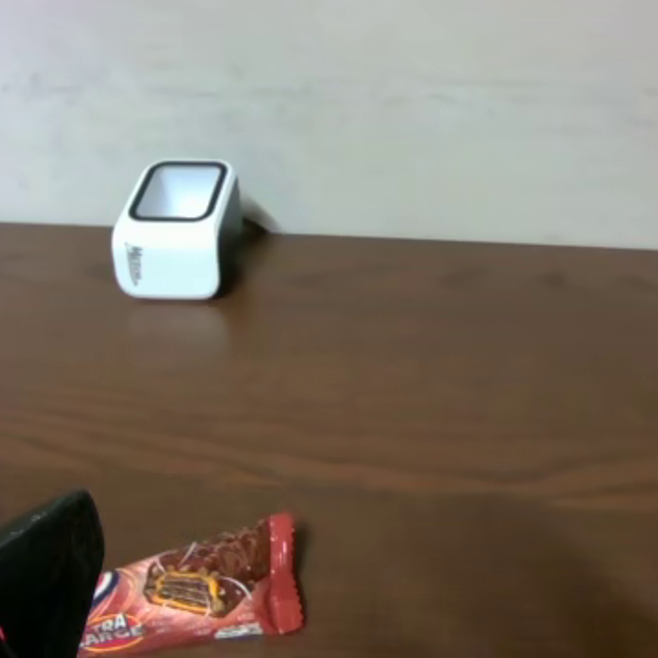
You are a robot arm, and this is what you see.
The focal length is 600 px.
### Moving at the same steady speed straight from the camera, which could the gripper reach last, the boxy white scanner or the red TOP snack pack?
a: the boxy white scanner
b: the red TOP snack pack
a

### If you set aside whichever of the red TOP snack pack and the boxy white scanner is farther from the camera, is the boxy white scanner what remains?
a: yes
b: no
b

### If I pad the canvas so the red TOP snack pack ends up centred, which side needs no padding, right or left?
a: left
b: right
b

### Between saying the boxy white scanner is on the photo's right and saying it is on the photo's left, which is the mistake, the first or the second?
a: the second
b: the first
b

